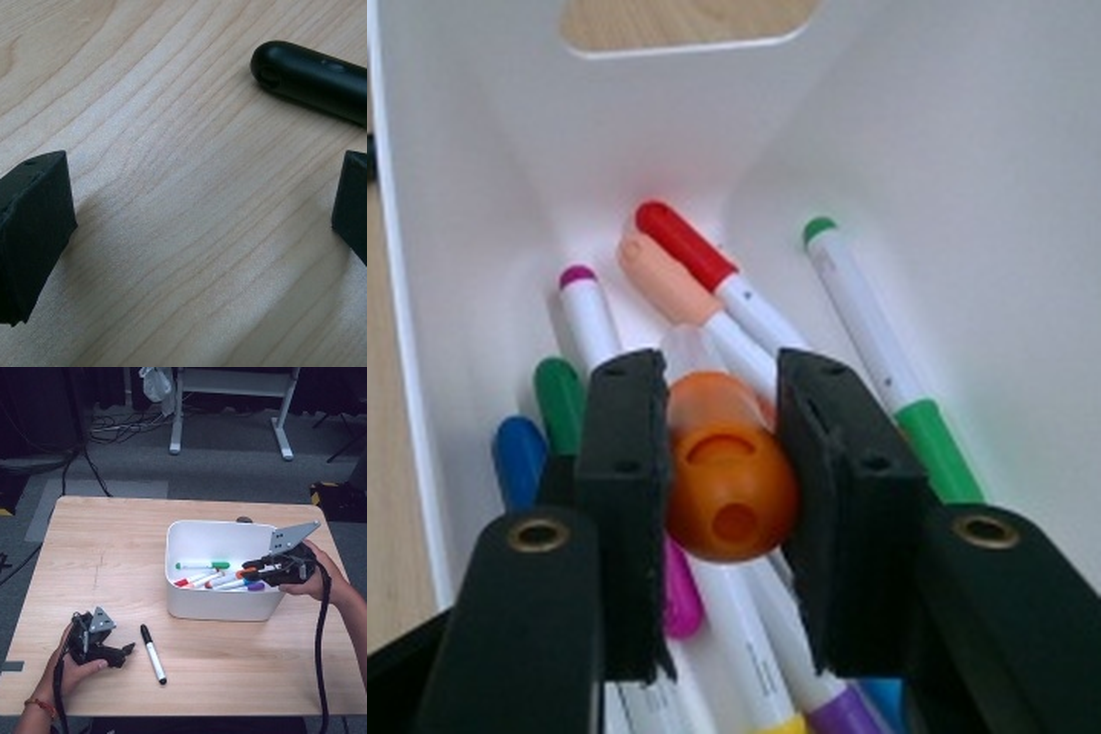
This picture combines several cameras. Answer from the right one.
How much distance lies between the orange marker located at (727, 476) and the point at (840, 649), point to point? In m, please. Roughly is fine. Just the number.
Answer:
0.02
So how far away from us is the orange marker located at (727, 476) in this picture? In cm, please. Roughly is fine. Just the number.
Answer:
9
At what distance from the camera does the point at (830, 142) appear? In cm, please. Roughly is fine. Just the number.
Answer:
29
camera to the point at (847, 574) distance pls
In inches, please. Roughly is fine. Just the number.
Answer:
3
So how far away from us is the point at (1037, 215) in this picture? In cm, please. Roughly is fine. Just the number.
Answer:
23
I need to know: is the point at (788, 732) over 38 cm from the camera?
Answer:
no
